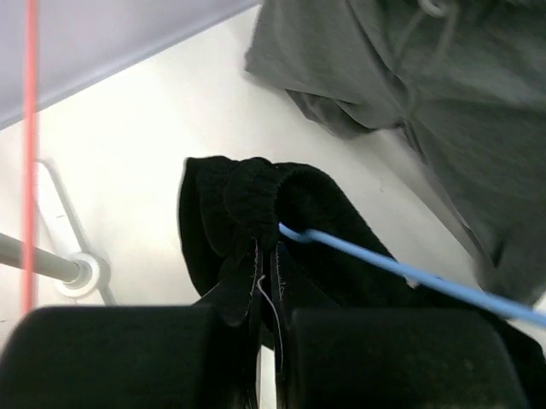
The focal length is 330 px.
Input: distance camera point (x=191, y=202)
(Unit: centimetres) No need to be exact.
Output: 18cm.
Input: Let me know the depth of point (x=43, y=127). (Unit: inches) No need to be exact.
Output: 20in.
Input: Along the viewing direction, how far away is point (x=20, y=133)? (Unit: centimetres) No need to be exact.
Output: 50cm.
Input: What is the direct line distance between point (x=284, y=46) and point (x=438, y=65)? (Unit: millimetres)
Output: 226mm.
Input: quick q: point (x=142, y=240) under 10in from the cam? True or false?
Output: False.
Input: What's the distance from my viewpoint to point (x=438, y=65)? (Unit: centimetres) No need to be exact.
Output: 27cm.
